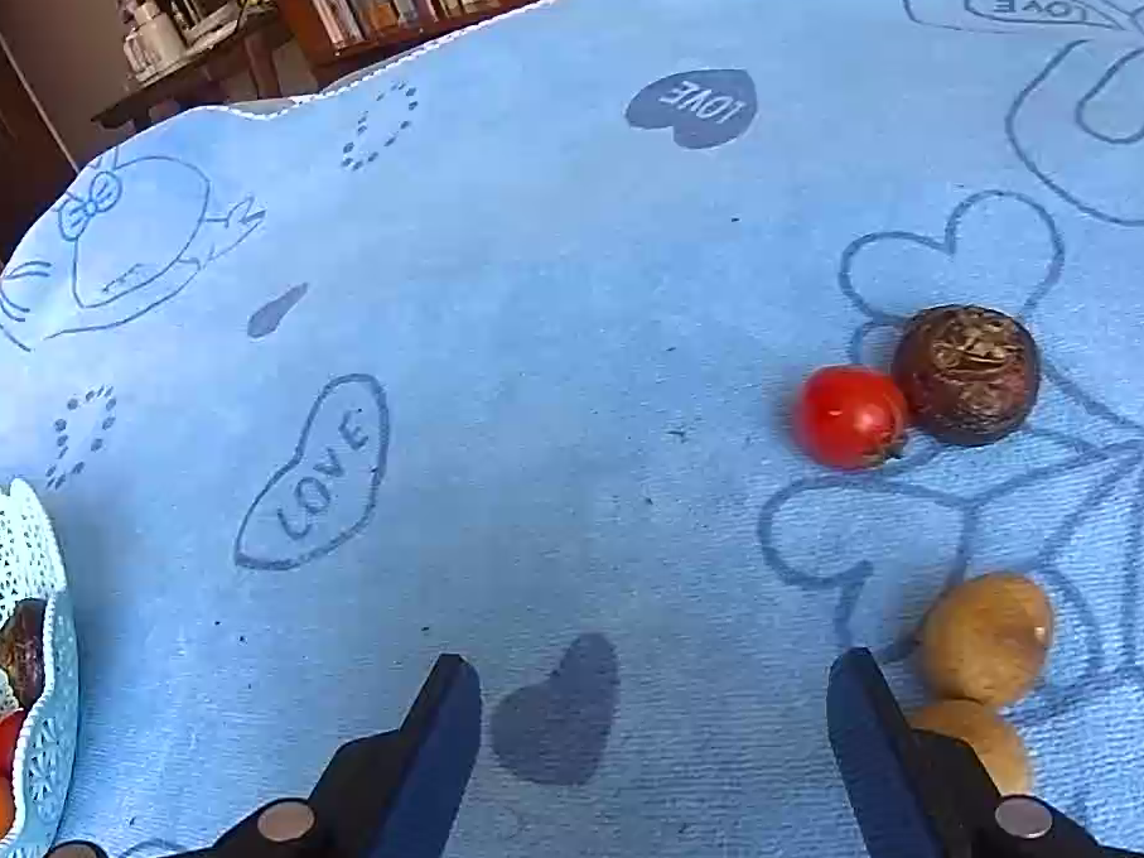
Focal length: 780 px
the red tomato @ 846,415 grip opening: 2.9 cm
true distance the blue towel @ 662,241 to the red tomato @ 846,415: 12.1 cm
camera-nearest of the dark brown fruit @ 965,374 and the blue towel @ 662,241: The dark brown fruit
